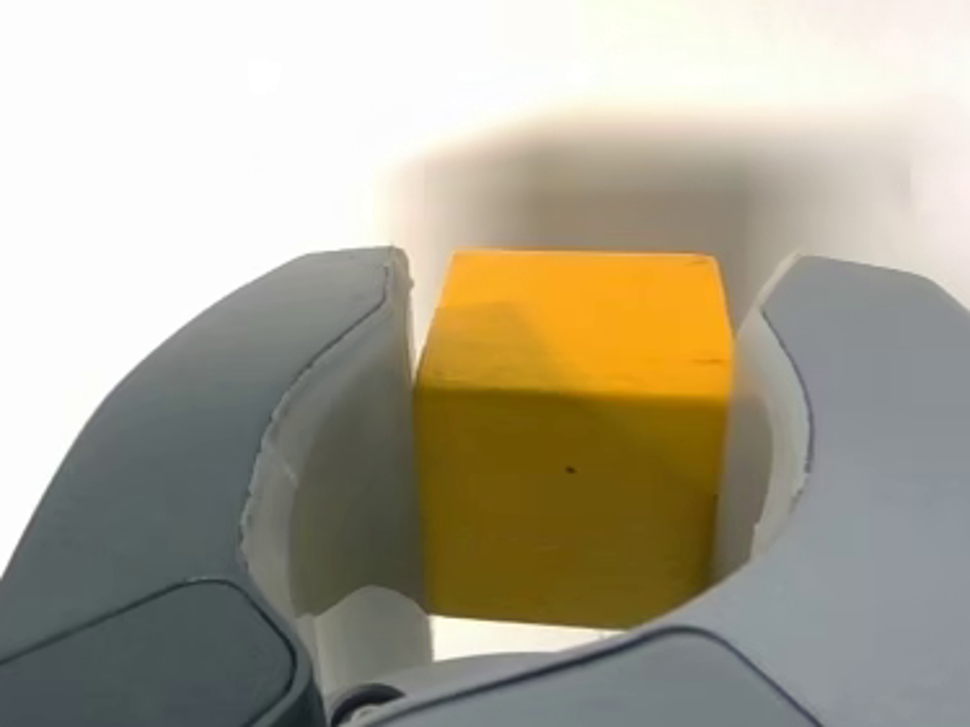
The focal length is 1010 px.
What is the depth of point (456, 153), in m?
0.203
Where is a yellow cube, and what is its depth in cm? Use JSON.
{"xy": [572, 433], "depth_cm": 12.1}
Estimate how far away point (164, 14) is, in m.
0.197
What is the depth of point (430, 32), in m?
0.192
